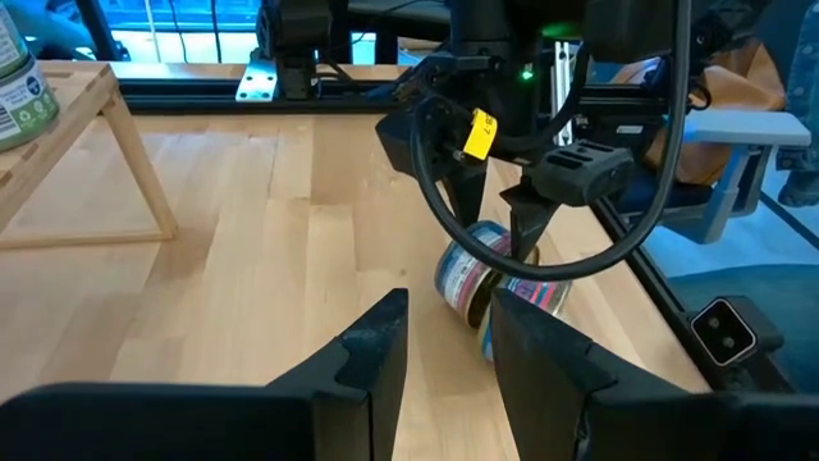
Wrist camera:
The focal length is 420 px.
For the green-labelled tuna tin near x=30, y=108 to get to the label, it must be dragged across the image to the right.
The sideways direction that takes the gripper away from the blue-and-red labelled tin near x=467, y=281 is left.
Considering only the image's vertical axis, the way the label lies from the blue-and-red labelled tin near x=467, y=281 is up.
